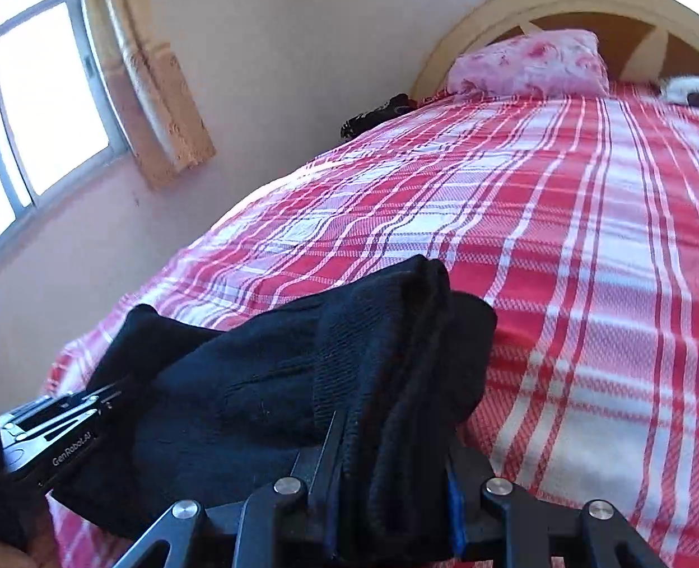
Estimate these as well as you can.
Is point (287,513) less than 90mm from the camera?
yes
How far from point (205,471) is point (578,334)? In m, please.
approx 0.204m
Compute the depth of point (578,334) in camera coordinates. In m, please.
Around 0.149m.
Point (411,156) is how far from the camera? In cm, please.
Somewhere near 52.2cm.
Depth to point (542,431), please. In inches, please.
The depth is 4.7in.
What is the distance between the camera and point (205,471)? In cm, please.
Around 14.2cm.
